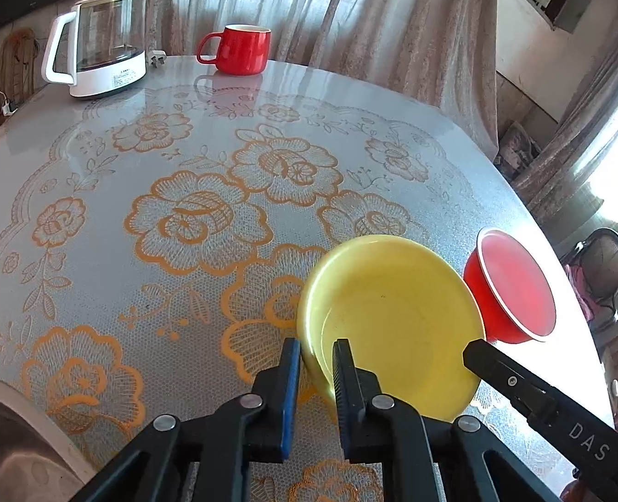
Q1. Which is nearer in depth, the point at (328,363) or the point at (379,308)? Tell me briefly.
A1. The point at (328,363), by the look of it.

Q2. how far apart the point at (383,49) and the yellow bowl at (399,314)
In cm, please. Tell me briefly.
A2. Around 158.5 centimetres, point to point.

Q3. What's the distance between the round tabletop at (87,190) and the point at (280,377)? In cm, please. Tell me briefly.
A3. Best guess: 23.1 centimetres.

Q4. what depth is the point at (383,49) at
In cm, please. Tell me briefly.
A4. 121.3 centimetres or so.

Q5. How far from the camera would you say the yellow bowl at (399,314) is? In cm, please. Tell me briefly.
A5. Around 17.8 centimetres.

